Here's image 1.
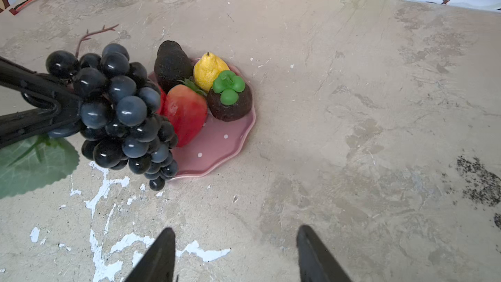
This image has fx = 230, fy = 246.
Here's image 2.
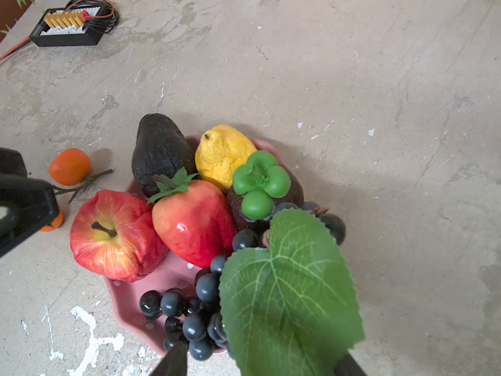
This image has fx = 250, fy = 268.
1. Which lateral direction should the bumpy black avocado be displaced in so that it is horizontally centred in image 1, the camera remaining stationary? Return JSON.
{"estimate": "right"}
